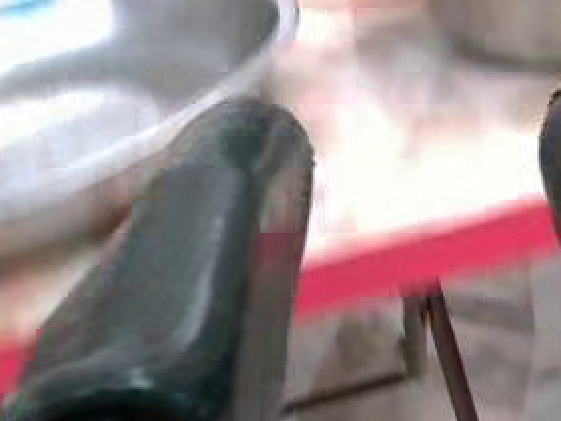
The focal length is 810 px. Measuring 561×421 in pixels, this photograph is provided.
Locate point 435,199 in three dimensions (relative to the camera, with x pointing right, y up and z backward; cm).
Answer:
(4.1, 0.3, -21.3)

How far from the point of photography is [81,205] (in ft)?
0.707

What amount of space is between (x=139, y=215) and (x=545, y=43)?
0.706ft

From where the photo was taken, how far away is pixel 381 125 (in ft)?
0.839

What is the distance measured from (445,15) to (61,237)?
14.8cm

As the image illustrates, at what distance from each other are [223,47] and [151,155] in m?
0.091

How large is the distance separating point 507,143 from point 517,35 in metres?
0.052

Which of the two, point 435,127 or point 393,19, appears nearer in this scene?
point 435,127

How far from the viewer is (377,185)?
226 millimetres

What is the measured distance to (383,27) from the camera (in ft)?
1.027

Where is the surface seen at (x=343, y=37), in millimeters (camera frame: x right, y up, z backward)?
(24, 66, -313)

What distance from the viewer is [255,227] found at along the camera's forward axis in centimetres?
7.0

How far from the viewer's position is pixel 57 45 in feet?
1.088

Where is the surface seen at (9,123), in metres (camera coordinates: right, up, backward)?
(-0.091, 0.029, -0.298)

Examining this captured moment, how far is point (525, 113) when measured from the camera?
0.240 meters

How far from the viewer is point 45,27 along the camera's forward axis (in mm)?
334

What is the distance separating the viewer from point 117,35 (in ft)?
1.070

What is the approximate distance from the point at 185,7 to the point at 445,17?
98mm

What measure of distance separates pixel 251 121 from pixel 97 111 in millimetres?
212
